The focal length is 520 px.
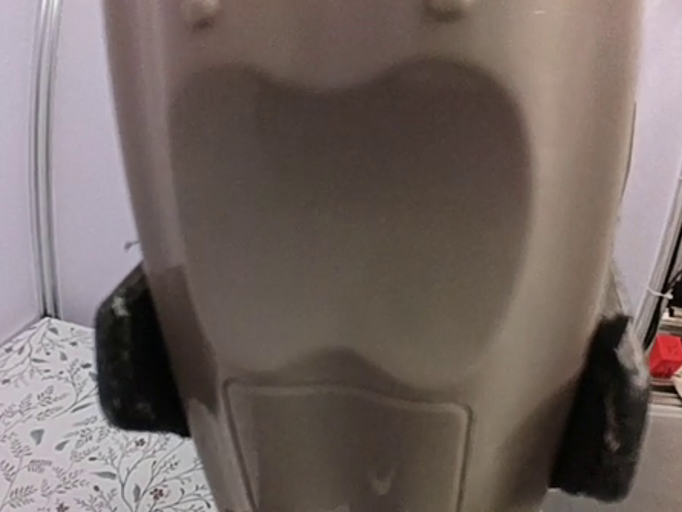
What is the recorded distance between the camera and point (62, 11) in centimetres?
72.6

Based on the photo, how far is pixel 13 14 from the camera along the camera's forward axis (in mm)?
643

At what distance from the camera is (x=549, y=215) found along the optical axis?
3.9 cm

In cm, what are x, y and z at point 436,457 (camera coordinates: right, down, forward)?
(0.9, 2.0, 4.8)

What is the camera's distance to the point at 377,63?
0.036 meters

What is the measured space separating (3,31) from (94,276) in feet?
1.446

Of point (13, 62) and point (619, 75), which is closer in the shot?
point (619, 75)

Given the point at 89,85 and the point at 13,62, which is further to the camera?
the point at 89,85

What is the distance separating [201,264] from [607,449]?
4.3cm

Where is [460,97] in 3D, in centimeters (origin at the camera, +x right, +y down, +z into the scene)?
(0.9, -1.2, 3.6)

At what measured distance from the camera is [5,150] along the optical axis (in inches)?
27.76

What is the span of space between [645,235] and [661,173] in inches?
3.84

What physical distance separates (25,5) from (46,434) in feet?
2.086

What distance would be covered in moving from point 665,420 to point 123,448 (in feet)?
2.667

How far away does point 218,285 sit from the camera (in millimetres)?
45

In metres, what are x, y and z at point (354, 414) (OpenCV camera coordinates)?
(0.001, 0.015, 0.047)

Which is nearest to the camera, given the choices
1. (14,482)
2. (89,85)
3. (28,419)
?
(14,482)

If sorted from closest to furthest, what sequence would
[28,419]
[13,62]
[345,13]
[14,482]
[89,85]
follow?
[345,13] → [14,482] → [28,419] → [13,62] → [89,85]

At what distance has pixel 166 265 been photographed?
4.8cm

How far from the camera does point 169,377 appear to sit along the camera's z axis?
5.9 cm

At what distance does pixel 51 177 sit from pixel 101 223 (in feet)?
0.427

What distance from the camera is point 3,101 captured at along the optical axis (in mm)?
677

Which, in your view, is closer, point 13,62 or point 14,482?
point 14,482
